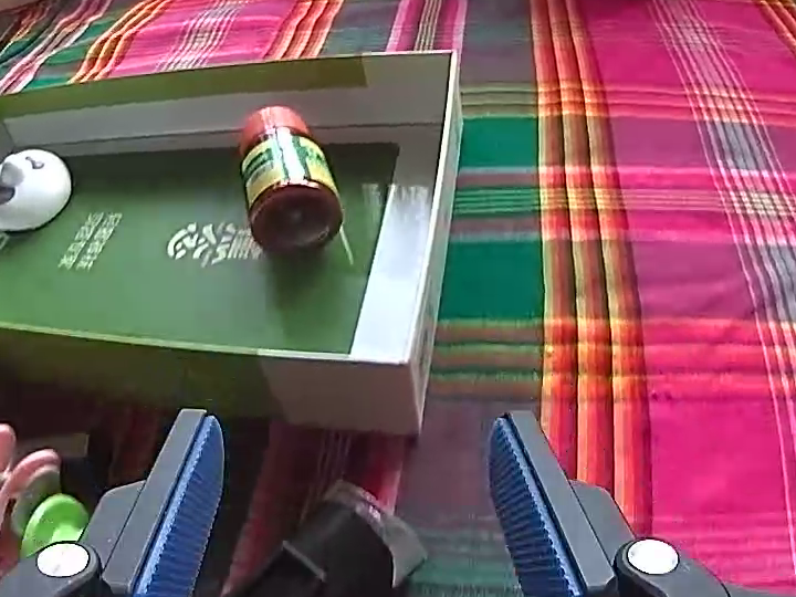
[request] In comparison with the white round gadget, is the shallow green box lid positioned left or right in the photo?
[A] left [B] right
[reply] B
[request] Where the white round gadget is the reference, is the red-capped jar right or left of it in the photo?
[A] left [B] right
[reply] B
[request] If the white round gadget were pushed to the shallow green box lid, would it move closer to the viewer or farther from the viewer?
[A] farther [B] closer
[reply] B
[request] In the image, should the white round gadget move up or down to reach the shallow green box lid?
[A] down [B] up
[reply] A
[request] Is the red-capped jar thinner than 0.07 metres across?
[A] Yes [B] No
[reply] A
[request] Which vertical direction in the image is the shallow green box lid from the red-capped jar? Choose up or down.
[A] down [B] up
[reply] A
